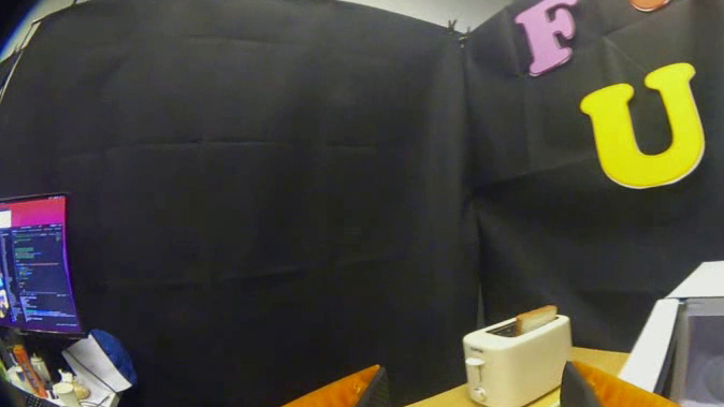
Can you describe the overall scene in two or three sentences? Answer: A white toaster with a slice of bread sticking out sits on a light wooden surface, beside a white and grey boxy object at the right edge. Black fabric covers the walls behind, with colourful letters, including a pink F and a yellow U, at the upper right. At the left, a screen showing code stands above a cluttered area, and orange and black gripper fingers show at the bottom.
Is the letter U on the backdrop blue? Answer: No, it's yellow.
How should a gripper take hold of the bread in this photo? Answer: Pinch the exposed top edge of the slice gently and lift it straight up so it doesn't tear or catch.
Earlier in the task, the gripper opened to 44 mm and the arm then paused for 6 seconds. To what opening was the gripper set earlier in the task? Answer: The gripper was opened to 44 mm.
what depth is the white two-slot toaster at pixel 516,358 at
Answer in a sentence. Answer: From the viewpoint of this photo, the white two-slot toaster at pixel 516,358 is 0.470 m away.
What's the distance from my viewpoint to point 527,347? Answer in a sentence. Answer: The z-distance from the camera to point 527,347 is 0.482 m.
